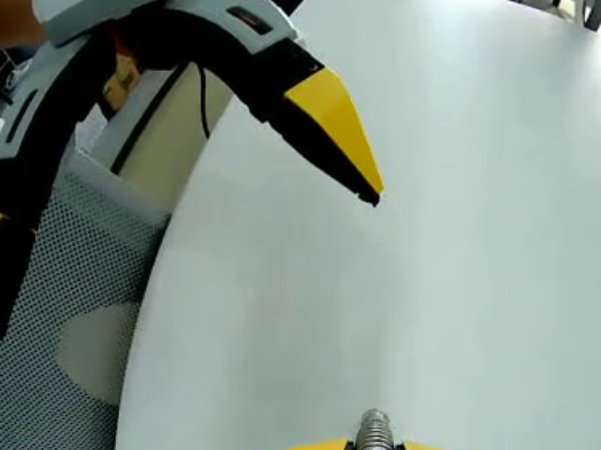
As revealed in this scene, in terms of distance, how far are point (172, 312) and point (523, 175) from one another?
295 mm

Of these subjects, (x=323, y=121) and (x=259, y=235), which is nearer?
(x=323, y=121)

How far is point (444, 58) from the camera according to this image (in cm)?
31.9

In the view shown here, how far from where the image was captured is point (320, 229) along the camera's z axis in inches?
9.57

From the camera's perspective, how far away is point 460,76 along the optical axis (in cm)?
30.1

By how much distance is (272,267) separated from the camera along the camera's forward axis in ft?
0.77

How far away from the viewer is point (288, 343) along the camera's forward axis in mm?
209

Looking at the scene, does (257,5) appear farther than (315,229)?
No

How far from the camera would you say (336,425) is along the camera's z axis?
180 mm

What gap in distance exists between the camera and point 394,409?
0.18 meters

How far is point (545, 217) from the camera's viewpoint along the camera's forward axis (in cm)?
21.5

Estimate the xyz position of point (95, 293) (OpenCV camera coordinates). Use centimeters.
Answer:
(-17.4, 4.7, 24.5)

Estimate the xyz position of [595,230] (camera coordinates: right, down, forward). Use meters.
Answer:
(0.236, -0.006, 0.202)

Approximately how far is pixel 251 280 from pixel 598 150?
344 mm

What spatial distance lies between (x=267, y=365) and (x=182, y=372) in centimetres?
6.4

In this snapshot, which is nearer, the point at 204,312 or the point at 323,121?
the point at 323,121

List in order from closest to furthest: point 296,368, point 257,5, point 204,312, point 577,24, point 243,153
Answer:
1. point 257,5
2. point 296,368
3. point 204,312
4. point 243,153
5. point 577,24

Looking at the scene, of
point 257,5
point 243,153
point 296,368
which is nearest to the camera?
point 257,5

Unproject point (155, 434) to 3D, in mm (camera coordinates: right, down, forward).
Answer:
(-113, 141, 196)

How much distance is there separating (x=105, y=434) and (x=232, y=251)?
0.655ft

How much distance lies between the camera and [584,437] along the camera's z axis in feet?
0.44

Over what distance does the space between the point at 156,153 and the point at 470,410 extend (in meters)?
1.40

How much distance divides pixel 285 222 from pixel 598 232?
0.26 metres
